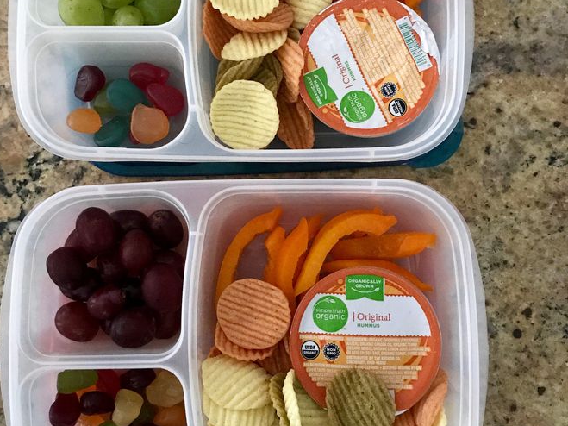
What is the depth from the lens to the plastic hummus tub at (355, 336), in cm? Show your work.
Edges: (288, 343), (442, 343)
True size across the line of sight ≈ 8.0 cm
Size in the image = 442 - 288 = 154 px
Focal length ≈ 710 px
Depth = focal length · true size / size in the image = 710 · 8.0 / 154 = 36.9 cm
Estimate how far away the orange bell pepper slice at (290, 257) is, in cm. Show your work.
Edges: (305, 218), (286, 297)
True size across the line of sight ≈ 4.3 cm
Size in the image = √((305 - 286)² + (297 - 218)²) = 81 px
Depth = focal length · true size / size in the image = 710 · 4.3 / 81 = 37.7 cm
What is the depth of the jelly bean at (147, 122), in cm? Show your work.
Edges: (149, 106), (149, 145)
True size across the line of sight ≈ 2.1 cm
Size in the image = 145 - 106 = 39 px
Depth = focal length · true size / size in the image = 710 · 2.1 / 39 = 38.2 cm
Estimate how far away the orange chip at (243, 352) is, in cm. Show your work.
Edges: (214, 335), (271, 355)
True size across the line of sight ≈ 3.1 cm
Size in the image = √((271 - 214)² + (355 - 335)²) = 60 px
Depth = focal length · true size / size in the image = 710 · 3.1 / 60 = 36.7 cm
